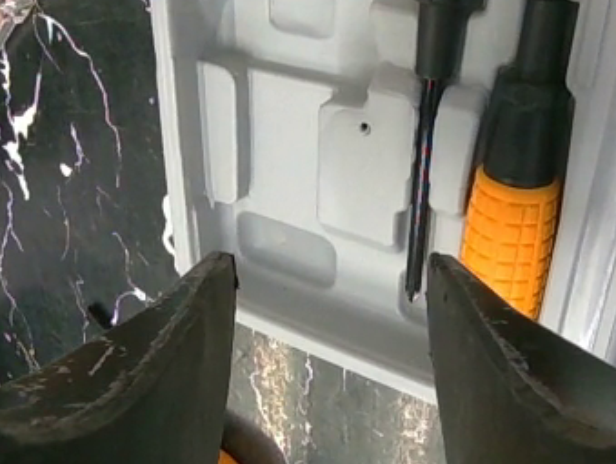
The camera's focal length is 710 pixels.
- distance from camera to point (128, 433)? Use cm. A rough figure will do. Don't use digits.
- seven centimetres
- distance from camera to point (222, 361)? Use cm. A rough figure will do. Don't use digits.
- thirteen centimetres
- Compute the depth of point (576, 241) in camera coordinates. Use cm. A rough figure will do. Don't use digits.
- sixteen centimetres
- Is point (224, 199) located more distant from the camera compared to point (113, 155)? Write 1 for yes and 0 for no.
- 0
- Now determine: point (306, 201) or point (513, 168), which is farther from the camera?
- point (306, 201)
- If I drew a straight line from point (224, 199) to point (128, 433), how long would it be? Use cm. A rough figure will do. Don't use digits.
- fifteen centimetres
- Judging from the image, how far is point (222, 361) from point (306, 201)? Use cm. A rough figure will do. Don't use digits.
- eight centimetres
